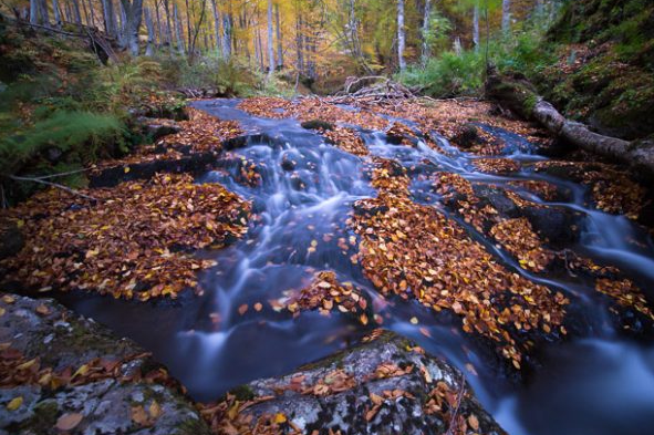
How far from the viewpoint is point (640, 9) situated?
849 cm

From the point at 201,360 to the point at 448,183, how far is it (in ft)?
16.7

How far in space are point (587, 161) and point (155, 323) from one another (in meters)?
8.73

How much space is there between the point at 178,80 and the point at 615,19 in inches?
624

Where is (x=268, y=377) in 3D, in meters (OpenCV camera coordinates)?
(-0.44, 1.27, 2.59)

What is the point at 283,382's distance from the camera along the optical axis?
2450mm

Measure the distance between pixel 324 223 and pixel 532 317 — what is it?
3.14 metres

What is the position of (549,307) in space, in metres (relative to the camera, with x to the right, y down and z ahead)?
(2.74, 1.10, 3.67)

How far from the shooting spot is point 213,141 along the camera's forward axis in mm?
7068

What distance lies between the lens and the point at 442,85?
1434 cm

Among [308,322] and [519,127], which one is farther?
[519,127]

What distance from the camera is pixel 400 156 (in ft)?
25.2

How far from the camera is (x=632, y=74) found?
6740 mm

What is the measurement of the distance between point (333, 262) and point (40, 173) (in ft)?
15.9

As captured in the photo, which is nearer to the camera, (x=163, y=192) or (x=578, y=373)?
(x=578, y=373)

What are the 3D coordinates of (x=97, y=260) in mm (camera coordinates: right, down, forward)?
(-2730, 520, 4171)

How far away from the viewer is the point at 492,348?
3215 millimetres

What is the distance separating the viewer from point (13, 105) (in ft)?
20.1

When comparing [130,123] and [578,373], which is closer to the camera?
[578,373]

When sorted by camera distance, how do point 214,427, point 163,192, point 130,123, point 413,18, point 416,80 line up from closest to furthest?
point 214,427
point 163,192
point 130,123
point 416,80
point 413,18

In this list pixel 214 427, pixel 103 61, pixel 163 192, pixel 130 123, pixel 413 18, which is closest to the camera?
pixel 214 427

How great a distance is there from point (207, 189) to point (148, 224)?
3.86 feet

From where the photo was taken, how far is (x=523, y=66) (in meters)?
11.6
